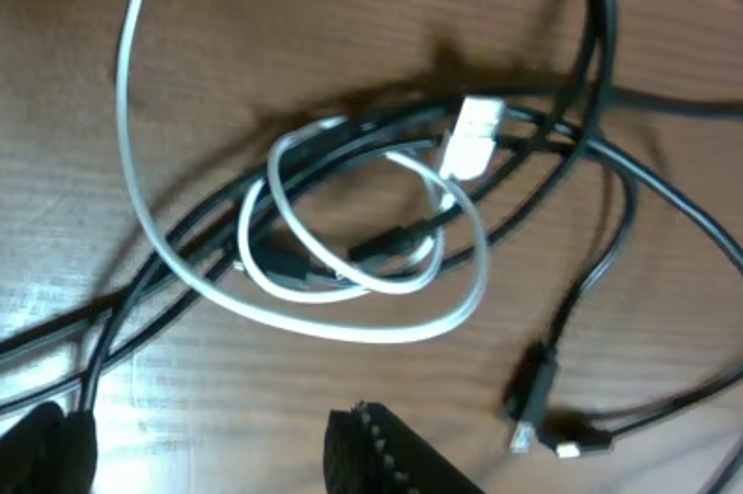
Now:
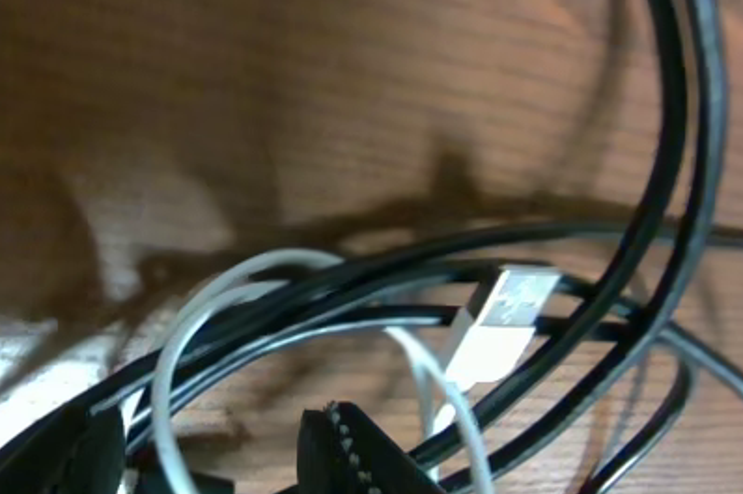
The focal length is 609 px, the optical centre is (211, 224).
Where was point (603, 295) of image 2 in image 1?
[549, 120]
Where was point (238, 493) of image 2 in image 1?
[320, 271]
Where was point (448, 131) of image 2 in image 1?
[453, 25]
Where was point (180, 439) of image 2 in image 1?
[284, 228]
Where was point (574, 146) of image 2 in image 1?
[540, 35]
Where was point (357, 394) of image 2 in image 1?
[392, 204]
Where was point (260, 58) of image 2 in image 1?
out of view
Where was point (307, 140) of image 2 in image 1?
[361, 30]
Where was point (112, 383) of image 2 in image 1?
[251, 172]
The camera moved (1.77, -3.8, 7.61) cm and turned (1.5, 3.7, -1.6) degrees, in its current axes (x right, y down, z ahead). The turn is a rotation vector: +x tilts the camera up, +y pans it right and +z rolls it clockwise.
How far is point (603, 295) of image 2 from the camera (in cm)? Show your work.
In image 1: (549, 120)
Lens distortion: small
Without the rotation = (549, 120) rotated by (-1.5, -3.7, 1.6) degrees = (501, 148)
Parallax in y = 148 − 295 = -147 px
Pixels from centre = 148 − 224 = -76 px
Depth = (focal length × move down − pixels from centre × move ahead) / parallax = (609 × (-3.8) − (-76) × 7.61) / (-147) = (-2314.2 − (-578.36)) / (-147) = -1735.84 / (-147) = 11.8 cm
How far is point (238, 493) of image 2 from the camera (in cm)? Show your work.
In image 1: (320, 271)
Lens distortion: small
Without the rotation = (320, 271) rotated by (-1.5, -3.7, 1.6) degrees = (278, 289)
Parallax in y = 289 − 493 = -204 px
Pixels from centre = 289 − 224 = 65 px
Depth = (focal length × move down − pixels from centre × move ahead) / parallax = (609 × (-3.8) − 65 × 7.61) / (-204) = (-2314.2 − 494.65) / (-204) = -2808.85 / (-204) = 13.8 cm
